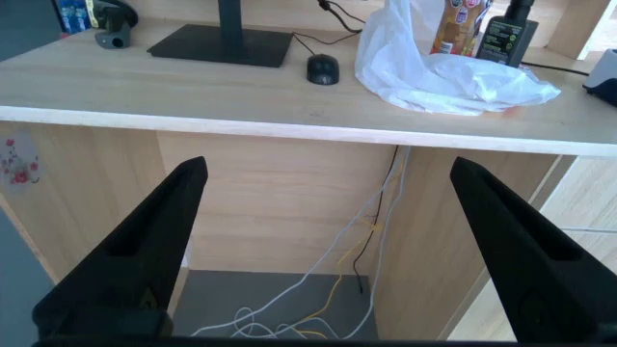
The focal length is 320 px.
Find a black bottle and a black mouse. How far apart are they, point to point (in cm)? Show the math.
Black bottle: pixel (511, 30), depth ≈ 47.7 cm
Black mouse: pixel (322, 68), depth ≈ 47.0 cm
Difference across the image ≈ 29.7 cm
Depth difference = 47.7 − 47.0 = 0.7 cm
Total distance = √(difference across the image² + depth difference²) = √(29.7² + 0.7²) = 29.7 cm
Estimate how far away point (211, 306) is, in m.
1.157
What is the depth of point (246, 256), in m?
1.213
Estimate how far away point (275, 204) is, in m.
1.043
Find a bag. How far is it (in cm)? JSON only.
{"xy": [444, 83], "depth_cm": 39.4}
